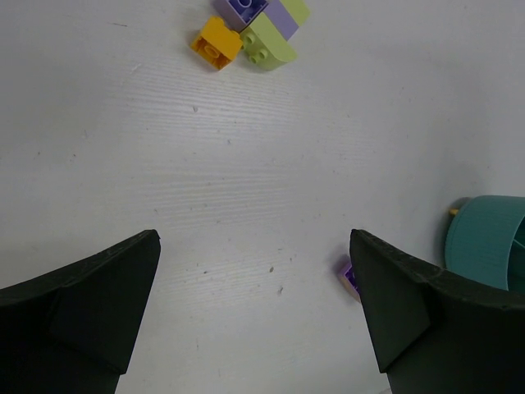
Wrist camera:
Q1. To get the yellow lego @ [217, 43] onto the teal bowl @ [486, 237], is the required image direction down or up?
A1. Down.

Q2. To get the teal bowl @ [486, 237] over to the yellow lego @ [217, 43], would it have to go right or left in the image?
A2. Left.

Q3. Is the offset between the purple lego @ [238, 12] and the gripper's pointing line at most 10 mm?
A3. No.

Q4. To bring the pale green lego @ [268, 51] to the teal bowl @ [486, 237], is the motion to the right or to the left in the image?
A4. Right.

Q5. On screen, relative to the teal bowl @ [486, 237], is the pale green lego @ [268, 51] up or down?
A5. Up.

